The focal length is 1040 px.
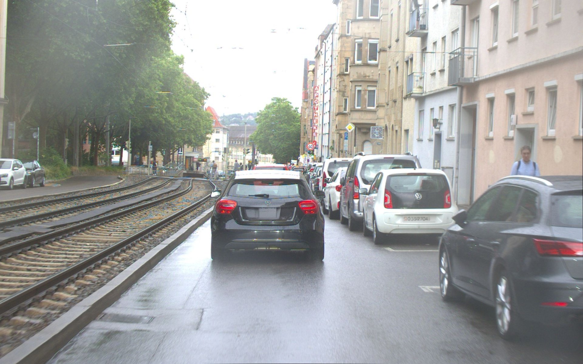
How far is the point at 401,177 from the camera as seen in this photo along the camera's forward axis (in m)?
19.7

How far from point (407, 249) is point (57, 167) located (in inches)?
2057

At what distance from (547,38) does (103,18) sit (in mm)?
46068

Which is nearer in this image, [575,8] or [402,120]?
[575,8]

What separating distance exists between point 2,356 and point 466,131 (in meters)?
29.9

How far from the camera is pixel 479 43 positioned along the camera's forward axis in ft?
116

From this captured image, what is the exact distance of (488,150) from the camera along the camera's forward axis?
109ft

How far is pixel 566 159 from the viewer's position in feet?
78.8

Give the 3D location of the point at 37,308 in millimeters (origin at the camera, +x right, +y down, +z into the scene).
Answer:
(-2594, 1338, 10709)

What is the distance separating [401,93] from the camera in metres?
57.6

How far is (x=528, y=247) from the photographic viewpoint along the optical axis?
8.42 meters

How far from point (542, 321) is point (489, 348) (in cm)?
65

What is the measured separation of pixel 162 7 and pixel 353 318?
61661 mm

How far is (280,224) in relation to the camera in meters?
15.4

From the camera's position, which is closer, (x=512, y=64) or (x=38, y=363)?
(x=38, y=363)

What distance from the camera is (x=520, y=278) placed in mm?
8566

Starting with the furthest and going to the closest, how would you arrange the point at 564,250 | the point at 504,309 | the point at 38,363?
the point at 504,309
the point at 564,250
the point at 38,363

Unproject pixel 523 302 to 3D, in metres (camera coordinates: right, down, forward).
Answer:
(1.97, 1.03, 8.73)

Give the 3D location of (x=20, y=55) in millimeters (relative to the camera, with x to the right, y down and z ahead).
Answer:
(-17902, -8105, 69154)

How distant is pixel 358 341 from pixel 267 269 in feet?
20.4

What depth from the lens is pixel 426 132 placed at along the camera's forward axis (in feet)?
155

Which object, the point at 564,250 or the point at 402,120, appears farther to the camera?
the point at 402,120

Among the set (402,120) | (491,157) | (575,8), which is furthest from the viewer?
(402,120)
